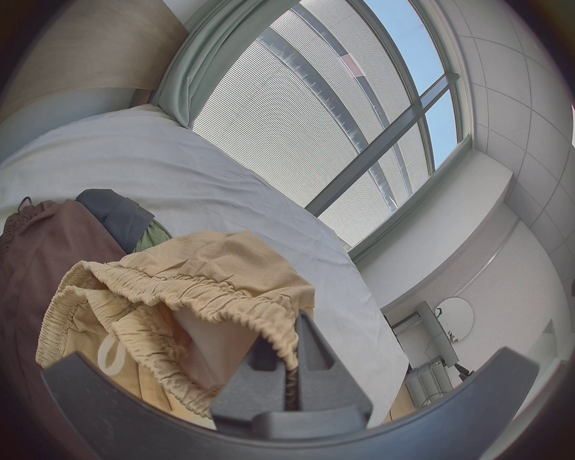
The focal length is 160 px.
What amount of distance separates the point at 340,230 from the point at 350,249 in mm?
411

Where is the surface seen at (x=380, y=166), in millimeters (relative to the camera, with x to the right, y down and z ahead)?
(941, -650, 1352)

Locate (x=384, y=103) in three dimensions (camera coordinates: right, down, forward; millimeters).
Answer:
(886, -1158, 1009)

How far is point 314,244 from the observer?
91.4 cm

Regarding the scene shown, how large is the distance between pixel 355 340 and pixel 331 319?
6.14 inches

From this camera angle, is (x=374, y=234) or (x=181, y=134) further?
(x=374, y=234)

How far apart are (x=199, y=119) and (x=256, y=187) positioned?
61.3 centimetres

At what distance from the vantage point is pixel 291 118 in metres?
0.965

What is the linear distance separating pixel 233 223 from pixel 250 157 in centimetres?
80.3

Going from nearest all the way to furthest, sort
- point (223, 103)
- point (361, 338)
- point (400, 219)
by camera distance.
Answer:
point (361, 338)
point (223, 103)
point (400, 219)

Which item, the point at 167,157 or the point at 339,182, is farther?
the point at 339,182

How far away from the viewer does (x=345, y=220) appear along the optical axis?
1.734 metres

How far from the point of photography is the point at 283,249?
0.603 metres

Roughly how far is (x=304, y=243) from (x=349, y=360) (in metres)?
0.557

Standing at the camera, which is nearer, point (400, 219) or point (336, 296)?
point (336, 296)

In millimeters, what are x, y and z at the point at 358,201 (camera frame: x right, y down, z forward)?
(773, -313, 1585)

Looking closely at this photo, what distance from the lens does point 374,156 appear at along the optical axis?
4.072 feet

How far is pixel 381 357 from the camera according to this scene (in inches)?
20.34

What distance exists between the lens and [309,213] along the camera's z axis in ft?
4.707

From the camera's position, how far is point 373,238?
188.2cm

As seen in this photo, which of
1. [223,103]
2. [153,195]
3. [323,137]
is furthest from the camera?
[323,137]

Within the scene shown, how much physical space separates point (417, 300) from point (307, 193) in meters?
2.245

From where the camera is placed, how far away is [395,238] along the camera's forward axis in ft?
5.905
